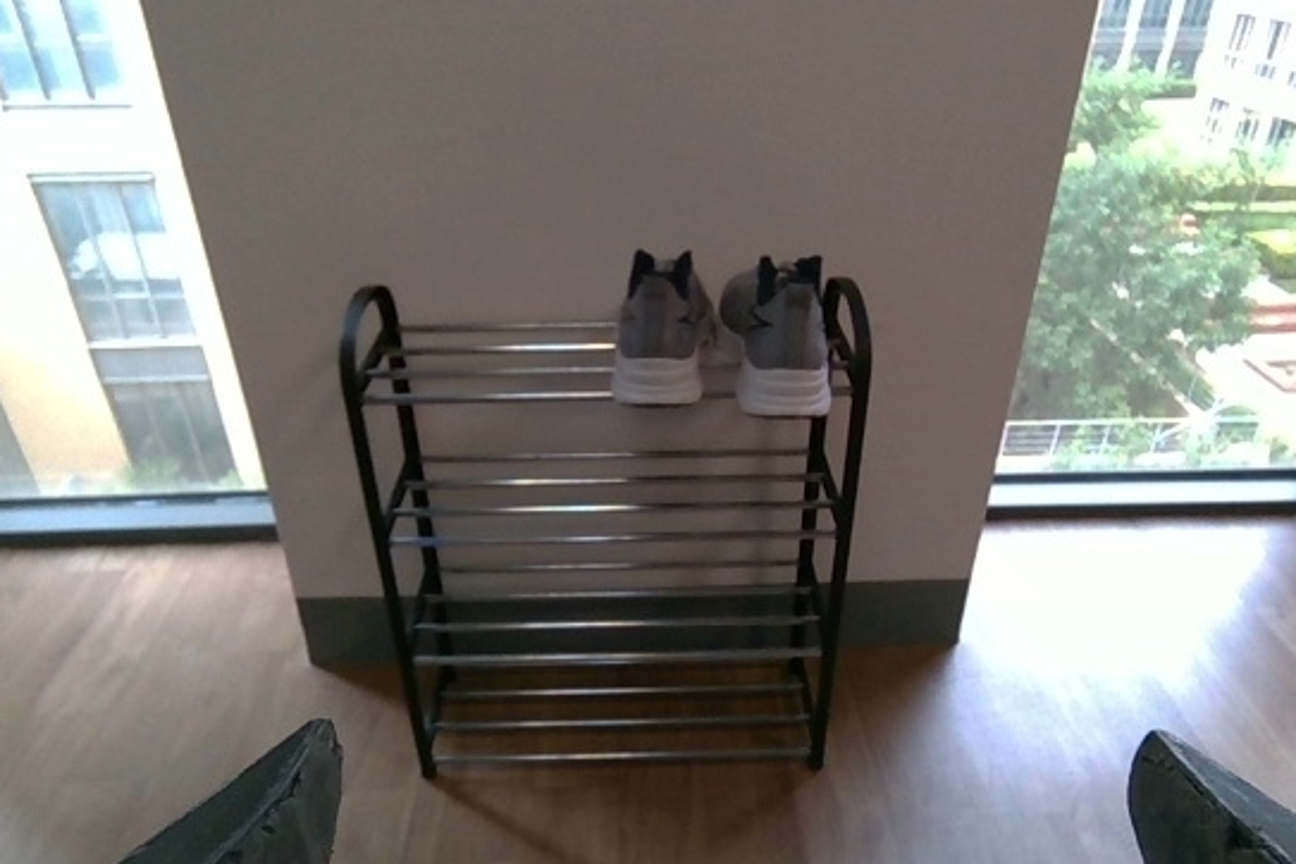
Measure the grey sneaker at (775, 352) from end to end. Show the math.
Real span ≈ 14.2 cm
Edge pixels: (768, 256), (781, 413)
Apparent span = √((781 - 768)² + (413 - 256)²) = 158 px
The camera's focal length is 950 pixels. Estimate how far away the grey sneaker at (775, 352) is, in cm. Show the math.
Distance from the camera = focal length · real span / apparent span = 950 · 14.2 / 158 = 85.4 cm
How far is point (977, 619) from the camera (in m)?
1.36
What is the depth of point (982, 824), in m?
1.05
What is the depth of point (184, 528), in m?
1.51
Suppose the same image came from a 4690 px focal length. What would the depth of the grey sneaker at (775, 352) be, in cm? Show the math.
Distance from the camera = focal length · real span / apparent span = 4690 · 14.2 / 158 = 421.5 cm
